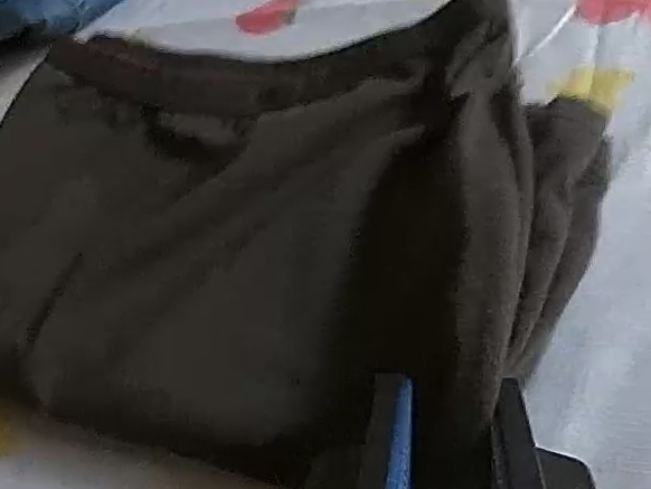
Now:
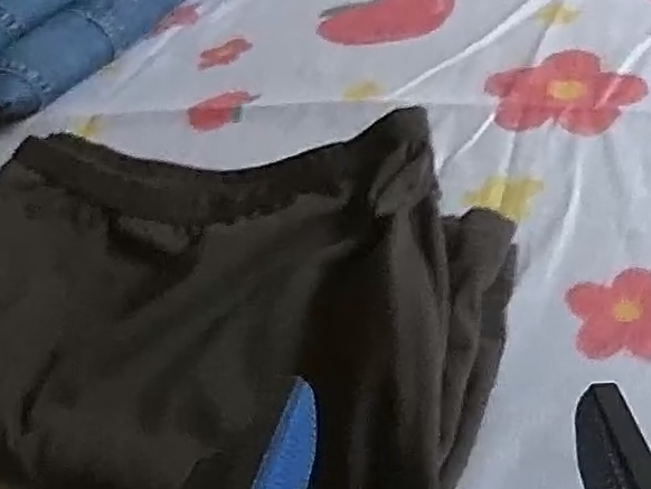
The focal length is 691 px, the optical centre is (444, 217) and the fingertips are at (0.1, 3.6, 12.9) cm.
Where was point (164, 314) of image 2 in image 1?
[207, 213]
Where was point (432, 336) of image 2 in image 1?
[511, 229]
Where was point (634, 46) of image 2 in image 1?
out of view
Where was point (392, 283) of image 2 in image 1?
[463, 174]
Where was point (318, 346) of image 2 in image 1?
[375, 238]
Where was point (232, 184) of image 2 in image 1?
[286, 73]
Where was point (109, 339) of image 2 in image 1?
[143, 245]
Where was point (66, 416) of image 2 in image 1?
[91, 333]
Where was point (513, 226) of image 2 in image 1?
[605, 118]
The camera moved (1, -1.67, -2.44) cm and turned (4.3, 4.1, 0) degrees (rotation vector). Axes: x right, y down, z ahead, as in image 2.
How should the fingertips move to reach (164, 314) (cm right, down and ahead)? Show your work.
In image 1: (207, 213)
Lens distortion: too large to triangulate
Estimated depth: about 19.1 cm
Right of the camera: about -8.3 cm
Down from the camera: about 2.9 cm
From the fingertips = (right, down, depth) - fingertips = (-8.3, 2.9, 19.1) - (0.1, 3.6, 12.9) = (-8.4, -0.7, 6.2) cm
If I closed now, would that point be between the fingertips? no
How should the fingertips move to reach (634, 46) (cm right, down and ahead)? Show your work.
In image 1: out of view, so can't triangulate
Estimated depth: about 30.2 cm
Right of the camera: about 8.8 cm
Down from the camera: about -7.9 cm
From the fingertips = (right, down, depth) - fingertips = (8.8, -7.9, 30.2) - (0.1, 3.6, 12.9) = (8.7, -11.5, 17.3) cm
If I closed now, would that point be between the fingertips? no
